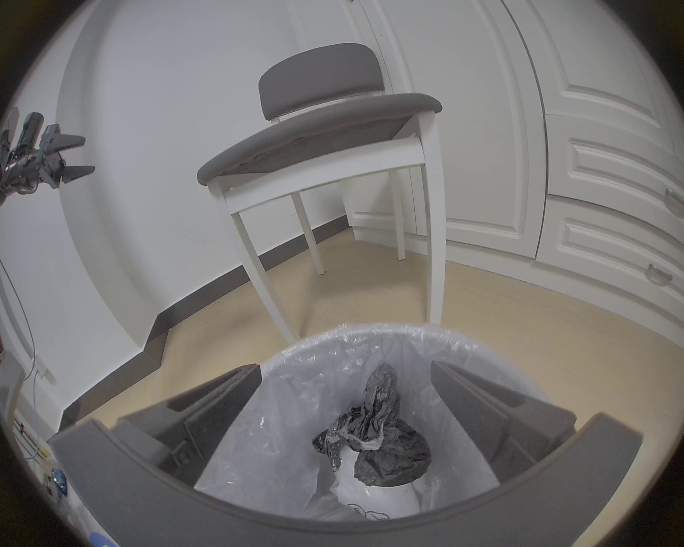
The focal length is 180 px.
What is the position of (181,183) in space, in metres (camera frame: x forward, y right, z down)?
(0.592, -0.695, -0.392)

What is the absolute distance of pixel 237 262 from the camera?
33.31 inches

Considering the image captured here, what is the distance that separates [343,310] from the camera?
53.9 centimetres

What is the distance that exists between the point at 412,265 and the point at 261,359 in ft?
1.876

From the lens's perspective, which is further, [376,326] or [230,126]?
[230,126]

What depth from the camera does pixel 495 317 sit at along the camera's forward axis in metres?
0.363

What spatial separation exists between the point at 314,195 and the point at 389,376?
1.032 m

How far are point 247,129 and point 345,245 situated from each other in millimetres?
771

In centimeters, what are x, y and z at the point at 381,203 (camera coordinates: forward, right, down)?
(70.8, 16.0, -28.4)

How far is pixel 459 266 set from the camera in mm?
566

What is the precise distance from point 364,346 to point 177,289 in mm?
952

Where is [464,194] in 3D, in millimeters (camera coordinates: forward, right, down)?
(448, 352, -229)

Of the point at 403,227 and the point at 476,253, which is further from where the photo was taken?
the point at 403,227

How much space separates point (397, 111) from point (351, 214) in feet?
2.386

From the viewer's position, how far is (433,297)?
32.8 cm

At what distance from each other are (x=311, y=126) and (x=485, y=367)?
11.45 inches

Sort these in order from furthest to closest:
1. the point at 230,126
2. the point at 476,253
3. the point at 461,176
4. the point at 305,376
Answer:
1. the point at 230,126
2. the point at 476,253
3. the point at 461,176
4. the point at 305,376

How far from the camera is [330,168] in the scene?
0.232 meters

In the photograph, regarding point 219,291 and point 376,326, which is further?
point 219,291

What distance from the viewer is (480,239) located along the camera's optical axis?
0.471m

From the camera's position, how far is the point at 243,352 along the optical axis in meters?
0.473

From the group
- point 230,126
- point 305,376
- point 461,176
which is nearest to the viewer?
point 305,376

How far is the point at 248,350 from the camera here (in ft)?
1.570
